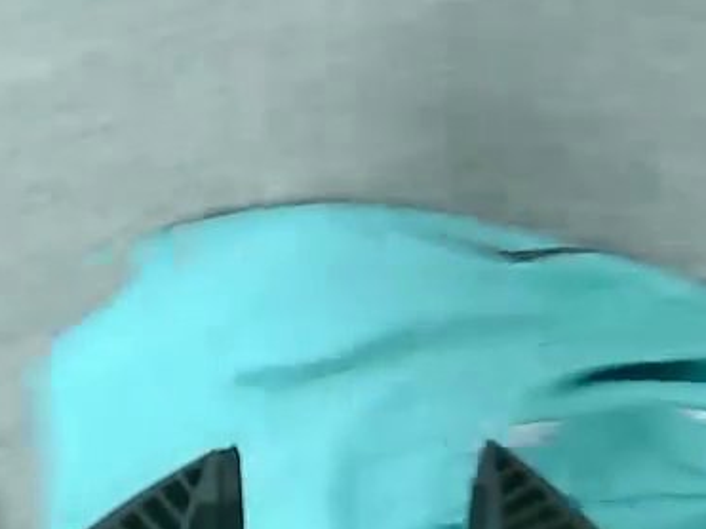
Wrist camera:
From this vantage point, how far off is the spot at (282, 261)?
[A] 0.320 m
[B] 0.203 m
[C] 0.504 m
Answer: A
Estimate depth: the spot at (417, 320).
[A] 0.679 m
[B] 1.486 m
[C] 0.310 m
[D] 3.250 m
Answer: C
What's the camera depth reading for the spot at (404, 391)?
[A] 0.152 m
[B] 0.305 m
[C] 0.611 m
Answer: B
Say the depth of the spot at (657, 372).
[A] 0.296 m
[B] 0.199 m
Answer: A
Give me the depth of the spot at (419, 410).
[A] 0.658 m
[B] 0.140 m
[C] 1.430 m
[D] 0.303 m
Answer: D
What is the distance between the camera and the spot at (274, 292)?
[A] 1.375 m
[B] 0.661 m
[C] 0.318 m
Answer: C
